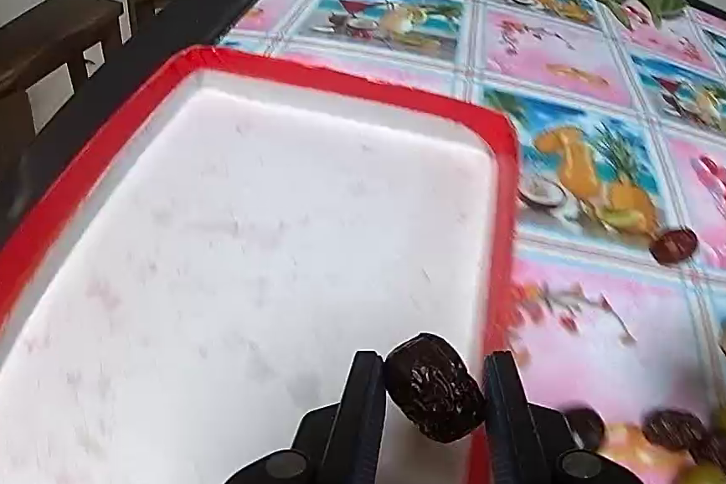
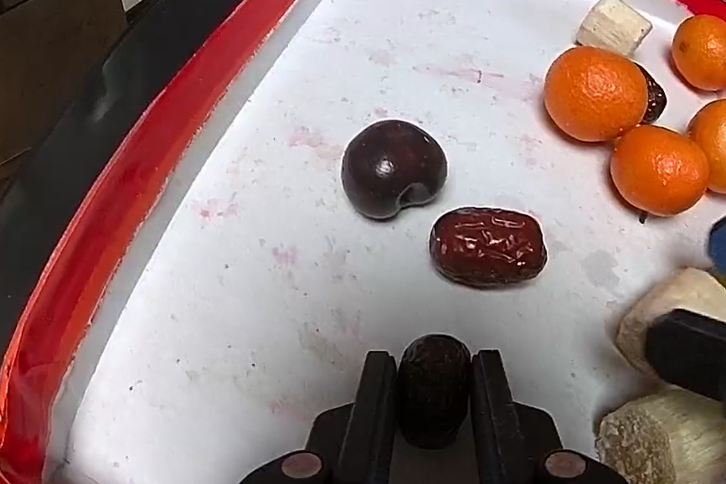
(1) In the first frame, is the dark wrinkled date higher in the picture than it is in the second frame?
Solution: no
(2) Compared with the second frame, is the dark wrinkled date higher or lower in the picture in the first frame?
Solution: lower
